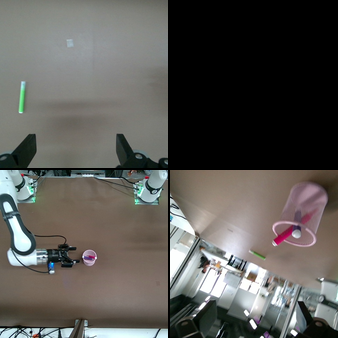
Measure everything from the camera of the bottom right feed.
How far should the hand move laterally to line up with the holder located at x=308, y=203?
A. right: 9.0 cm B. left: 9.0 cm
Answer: A
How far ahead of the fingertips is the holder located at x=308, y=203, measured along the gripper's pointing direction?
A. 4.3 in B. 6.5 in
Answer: A
